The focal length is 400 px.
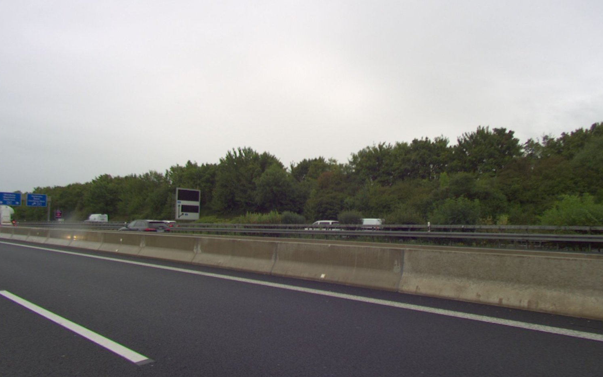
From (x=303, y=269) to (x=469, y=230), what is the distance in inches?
685

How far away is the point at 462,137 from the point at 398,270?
49.0 meters

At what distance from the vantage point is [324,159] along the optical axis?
72.6 m

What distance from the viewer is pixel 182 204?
2944 inches

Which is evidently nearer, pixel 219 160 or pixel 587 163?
pixel 587 163

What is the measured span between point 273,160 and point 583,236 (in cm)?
5755

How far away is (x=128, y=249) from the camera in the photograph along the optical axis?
50.3 ft

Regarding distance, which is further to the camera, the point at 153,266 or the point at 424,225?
the point at 424,225

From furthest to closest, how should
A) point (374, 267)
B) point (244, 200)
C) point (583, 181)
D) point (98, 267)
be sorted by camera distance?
point (244, 200)
point (583, 181)
point (98, 267)
point (374, 267)

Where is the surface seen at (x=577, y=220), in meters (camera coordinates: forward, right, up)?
(18.69, 13.09, -1.45)

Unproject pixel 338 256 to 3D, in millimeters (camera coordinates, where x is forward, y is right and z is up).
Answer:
(8664, 815, -1443)

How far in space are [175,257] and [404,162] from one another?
1815 inches

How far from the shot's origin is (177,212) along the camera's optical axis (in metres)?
74.0

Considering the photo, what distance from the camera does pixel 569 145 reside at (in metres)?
46.6

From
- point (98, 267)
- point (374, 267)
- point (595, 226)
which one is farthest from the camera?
point (595, 226)

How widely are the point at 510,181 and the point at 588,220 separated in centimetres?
2557

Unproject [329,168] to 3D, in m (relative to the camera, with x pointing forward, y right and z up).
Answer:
(71.19, 4.91, 3.48)

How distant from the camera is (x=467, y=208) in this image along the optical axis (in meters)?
23.7

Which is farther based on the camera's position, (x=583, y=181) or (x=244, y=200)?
(x=244, y=200)

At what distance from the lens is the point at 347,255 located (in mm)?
8487

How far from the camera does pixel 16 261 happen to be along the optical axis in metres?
13.9

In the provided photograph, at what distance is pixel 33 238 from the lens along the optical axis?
23392mm

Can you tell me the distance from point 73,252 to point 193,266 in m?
8.73
